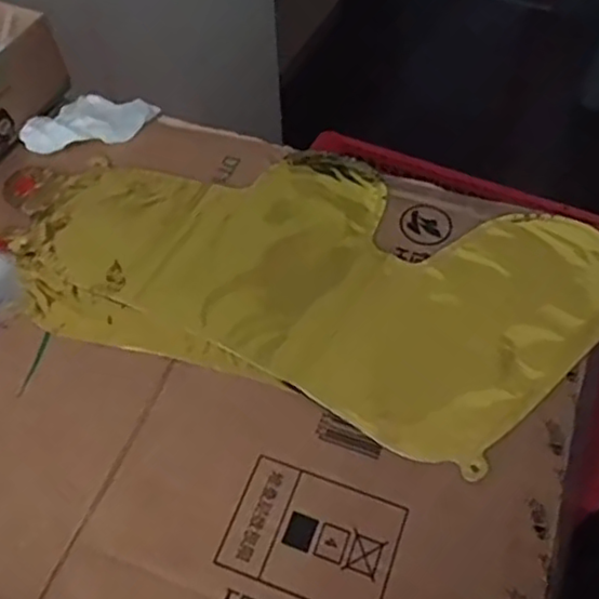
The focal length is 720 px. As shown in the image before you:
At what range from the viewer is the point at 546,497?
16.21 inches

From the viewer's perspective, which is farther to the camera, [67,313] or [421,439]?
[67,313]

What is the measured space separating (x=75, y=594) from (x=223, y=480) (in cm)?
9.5

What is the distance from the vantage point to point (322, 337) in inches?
18.35

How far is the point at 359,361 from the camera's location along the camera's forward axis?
46.1cm

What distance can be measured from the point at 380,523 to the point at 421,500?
0.028 metres

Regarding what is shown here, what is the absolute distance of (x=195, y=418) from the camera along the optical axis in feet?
1.430

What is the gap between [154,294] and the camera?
486 mm

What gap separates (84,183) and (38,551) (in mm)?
275

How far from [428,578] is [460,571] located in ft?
0.059

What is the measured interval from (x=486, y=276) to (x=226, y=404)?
19.9cm

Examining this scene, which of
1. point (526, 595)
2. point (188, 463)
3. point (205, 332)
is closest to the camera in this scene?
point (526, 595)

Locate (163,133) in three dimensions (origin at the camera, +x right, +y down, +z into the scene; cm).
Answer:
(-11.1, -13.6, 58.7)

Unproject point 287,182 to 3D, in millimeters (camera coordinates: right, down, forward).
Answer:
(-9, -88, 538)

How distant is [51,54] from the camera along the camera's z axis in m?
0.584

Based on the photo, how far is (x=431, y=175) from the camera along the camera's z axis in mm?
933

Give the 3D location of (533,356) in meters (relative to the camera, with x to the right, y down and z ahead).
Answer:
(0.154, 0.037, 0.470)

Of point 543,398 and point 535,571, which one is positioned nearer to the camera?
point 535,571

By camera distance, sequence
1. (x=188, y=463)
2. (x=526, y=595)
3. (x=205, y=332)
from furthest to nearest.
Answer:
(x=205, y=332) > (x=188, y=463) > (x=526, y=595)

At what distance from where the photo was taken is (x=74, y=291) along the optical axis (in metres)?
0.492

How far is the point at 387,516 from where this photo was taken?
404 mm

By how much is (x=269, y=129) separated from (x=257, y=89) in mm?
90
